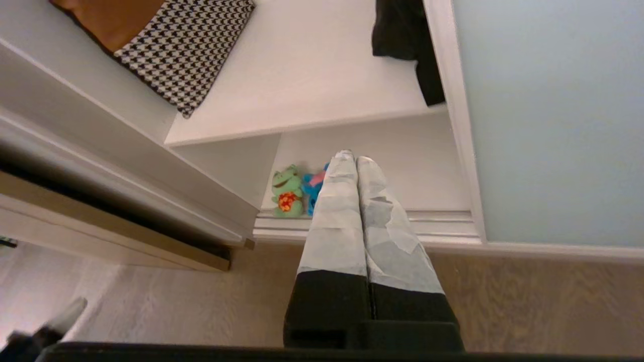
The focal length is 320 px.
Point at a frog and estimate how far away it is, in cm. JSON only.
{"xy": [287, 181], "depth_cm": 113.7}
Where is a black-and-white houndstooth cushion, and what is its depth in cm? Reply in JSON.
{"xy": [175, 54], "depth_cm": 78.8}
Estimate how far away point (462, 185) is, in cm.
95.3
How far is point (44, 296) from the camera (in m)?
1.77
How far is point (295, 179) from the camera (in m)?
1.13
